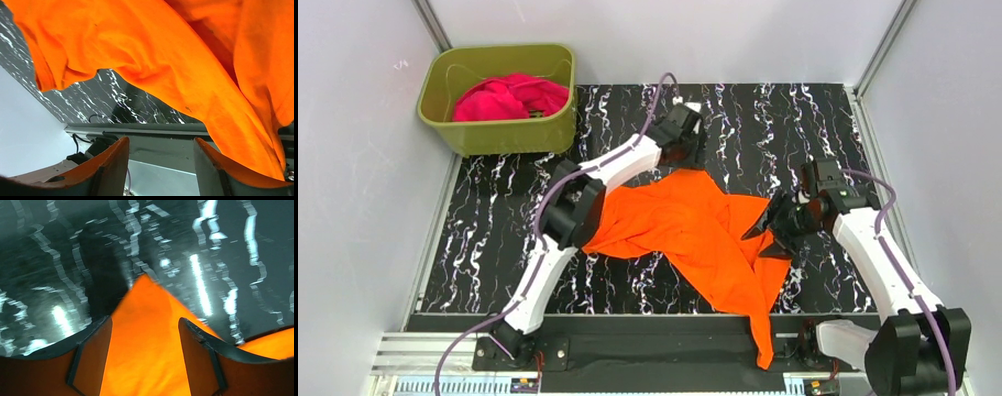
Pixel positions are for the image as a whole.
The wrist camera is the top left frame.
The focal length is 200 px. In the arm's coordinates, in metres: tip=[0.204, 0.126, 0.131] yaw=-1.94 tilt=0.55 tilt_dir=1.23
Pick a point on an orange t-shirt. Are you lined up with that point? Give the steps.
Orange t-shirt: at (165, 53)
Spot straight below the gripper: (212, 69)
Gap right in the picture ≈ -0.064 m
Gap up in the picture ≈ -0.011 m (as if seen from straight overhead; perspective puts the point's pixel above the landing spot)
Picture right, in the arm's axes = (cos(yaw), sin(yaw)) = (cos(-1.94), sin(-1.94)) = (-0.361, -0.933)
Picture up, in the arm's axes = (-sin(yaw), cos(yaw)) = (0.933, -0.361)
Move = gap right * picture right + gap up * picture up = -0.064 * (-0.361, -0.933) + (-0.011) * (0.933, -0.361) = (0.013, 0.064) m
Goal = tip + move = (0.204, 0.126) + (0.013, 0.064) = (0.217, 0.190) m
Length of the move = sqrt(0.013^2 + 0.064^2) = 0.065 m
Lined up (within 0.02 m)? 0.065 >= 0.02, so no
